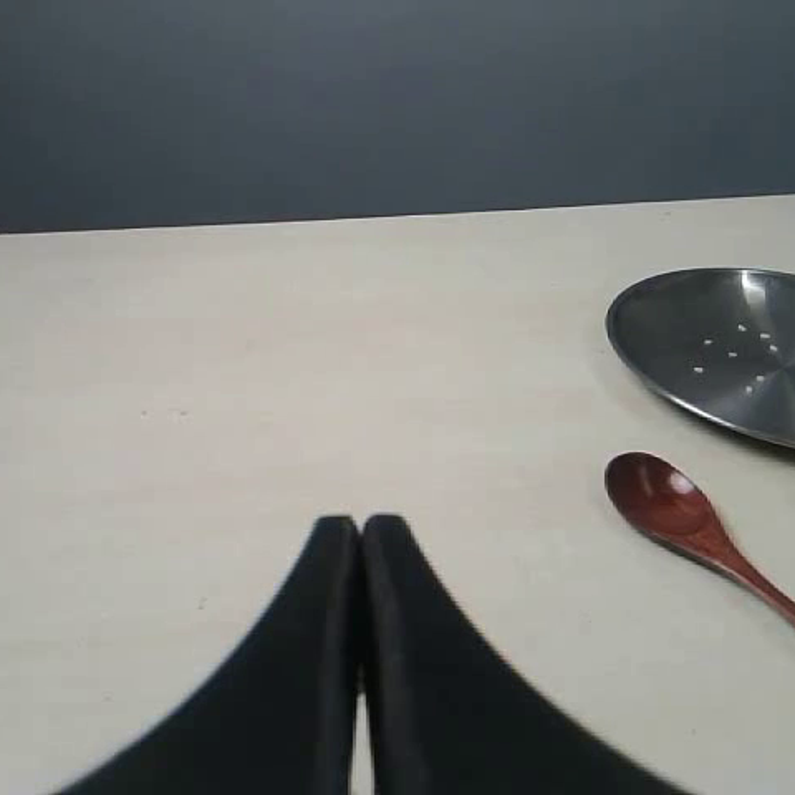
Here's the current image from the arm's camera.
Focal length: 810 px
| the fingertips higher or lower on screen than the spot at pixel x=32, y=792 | Higher |
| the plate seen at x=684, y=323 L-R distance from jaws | Right 8.2 in |
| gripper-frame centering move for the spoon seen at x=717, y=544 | Right 6.1 in; down 4.9 in |
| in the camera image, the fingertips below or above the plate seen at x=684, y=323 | Below |
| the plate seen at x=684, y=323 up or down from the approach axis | Down |
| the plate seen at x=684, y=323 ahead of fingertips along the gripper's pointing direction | 15.3 in |
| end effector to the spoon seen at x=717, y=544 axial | 7.9 in |
